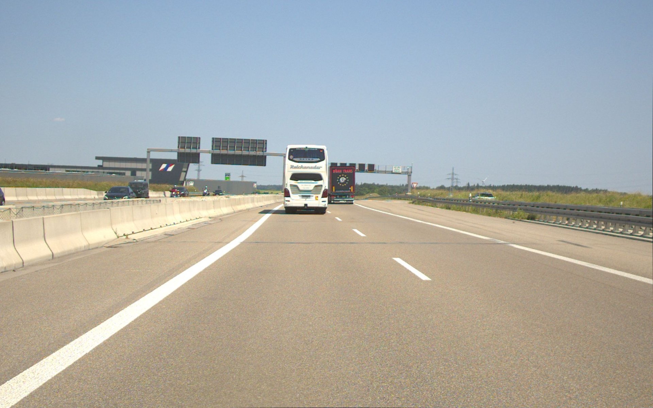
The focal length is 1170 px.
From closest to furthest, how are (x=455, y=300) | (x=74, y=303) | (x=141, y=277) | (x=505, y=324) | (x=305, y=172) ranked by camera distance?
1. (x=505, y=324)
2. (x=74, y=303)
3. (x=455, y=300)
4. (x=141, y=277)
5. (x=305, y=172)

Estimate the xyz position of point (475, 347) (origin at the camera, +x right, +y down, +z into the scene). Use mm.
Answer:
(1468, 1421, 11273)

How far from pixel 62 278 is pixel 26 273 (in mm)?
1578

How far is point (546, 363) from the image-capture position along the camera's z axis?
10.4 m

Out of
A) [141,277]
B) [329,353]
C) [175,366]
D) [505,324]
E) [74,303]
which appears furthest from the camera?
[141,277]

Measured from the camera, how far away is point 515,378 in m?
9.48

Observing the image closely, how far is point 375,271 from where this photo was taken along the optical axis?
2114 cm

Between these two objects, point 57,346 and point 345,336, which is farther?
point 345,336

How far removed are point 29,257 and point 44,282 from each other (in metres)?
3.09

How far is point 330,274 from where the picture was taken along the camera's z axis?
20689 mm

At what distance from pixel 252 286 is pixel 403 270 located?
444 centimetres

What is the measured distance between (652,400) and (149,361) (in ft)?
14.0

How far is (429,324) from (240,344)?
2.70 meters

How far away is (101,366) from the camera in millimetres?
9932

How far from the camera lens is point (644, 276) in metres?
20.6

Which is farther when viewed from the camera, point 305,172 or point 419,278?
point 305,172

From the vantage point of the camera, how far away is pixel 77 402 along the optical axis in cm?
831

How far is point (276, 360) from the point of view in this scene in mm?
10432

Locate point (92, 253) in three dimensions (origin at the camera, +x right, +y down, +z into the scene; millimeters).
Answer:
(-5118, 1175, 25700)

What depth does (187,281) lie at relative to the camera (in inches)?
736

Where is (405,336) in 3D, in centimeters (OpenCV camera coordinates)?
(85, 141, 1208)

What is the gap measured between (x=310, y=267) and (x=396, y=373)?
1246cm

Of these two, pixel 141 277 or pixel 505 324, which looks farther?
pixel 141 277
